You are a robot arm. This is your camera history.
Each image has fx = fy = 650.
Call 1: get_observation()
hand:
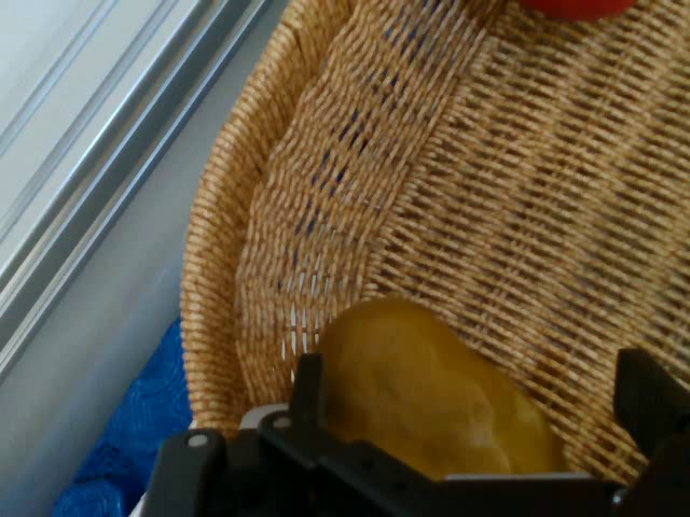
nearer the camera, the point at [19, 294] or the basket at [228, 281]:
The basket at [228, 281]
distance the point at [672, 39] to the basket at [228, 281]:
19.5 cm
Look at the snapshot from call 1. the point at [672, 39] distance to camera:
25.7 cm
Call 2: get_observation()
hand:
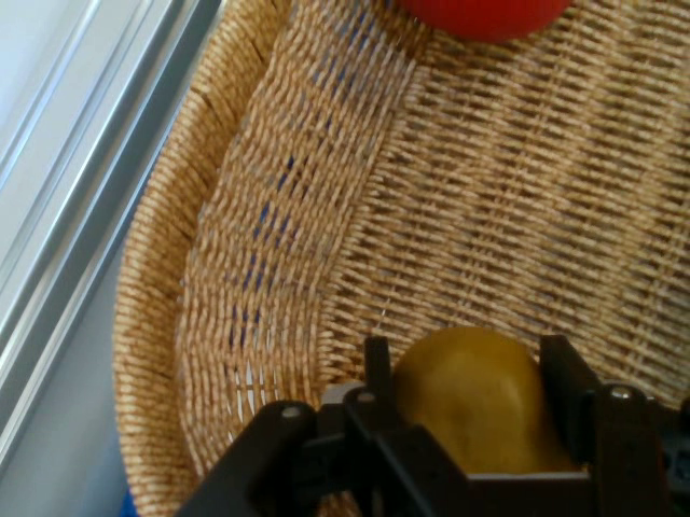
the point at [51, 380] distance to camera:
38.1 cm
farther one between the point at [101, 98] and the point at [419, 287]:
The point at [101, 98]
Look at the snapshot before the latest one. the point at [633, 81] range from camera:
25.5 cm
